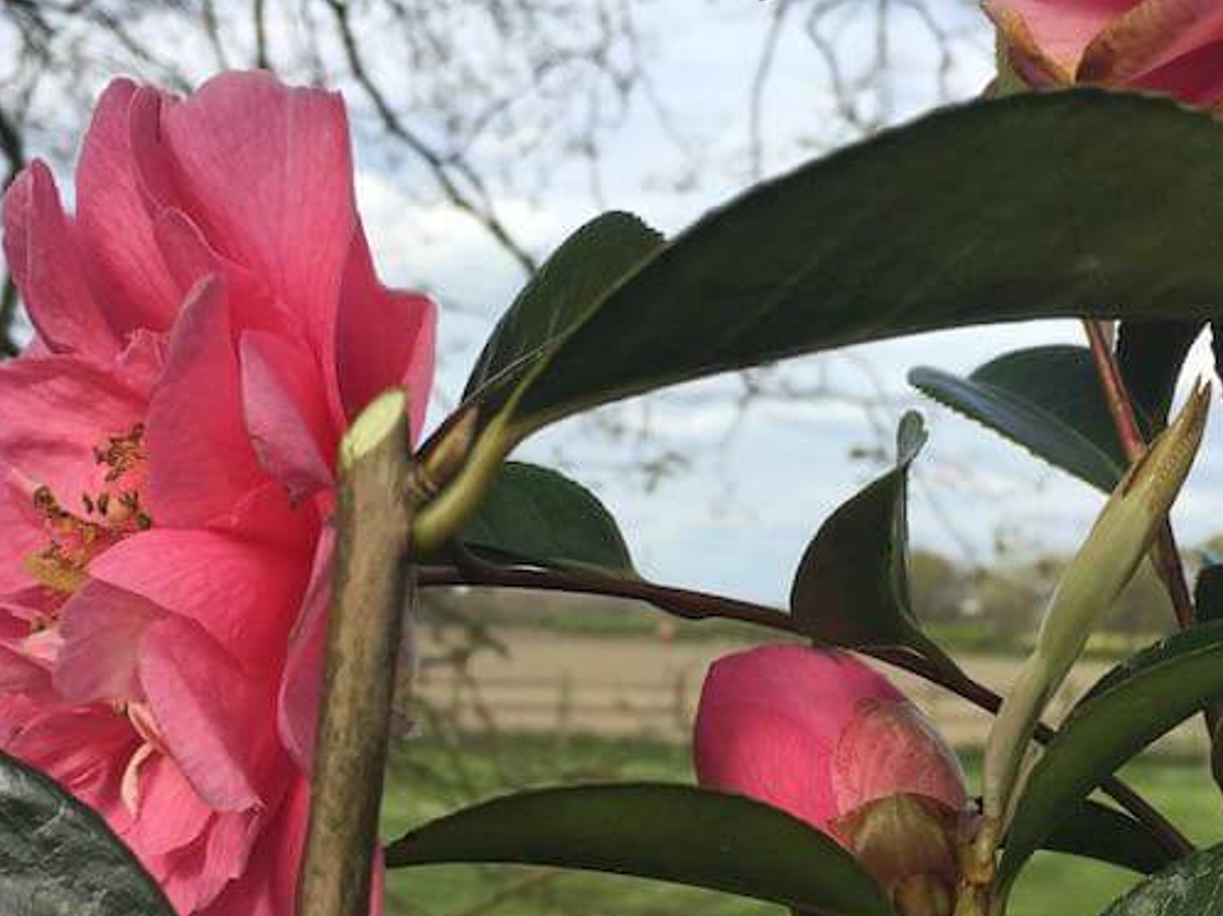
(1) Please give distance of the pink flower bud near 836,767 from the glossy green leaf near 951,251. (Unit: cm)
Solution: approx. 7.9 cm
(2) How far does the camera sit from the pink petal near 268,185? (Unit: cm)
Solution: approx. 24.7 cm
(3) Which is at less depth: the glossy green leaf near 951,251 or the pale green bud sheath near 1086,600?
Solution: the glossy green leaf
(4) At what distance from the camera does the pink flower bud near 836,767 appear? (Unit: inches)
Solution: approx. 10.9 in
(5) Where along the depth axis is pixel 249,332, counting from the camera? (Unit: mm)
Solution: approx. 241 mm
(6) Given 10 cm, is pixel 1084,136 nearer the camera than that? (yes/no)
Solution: no
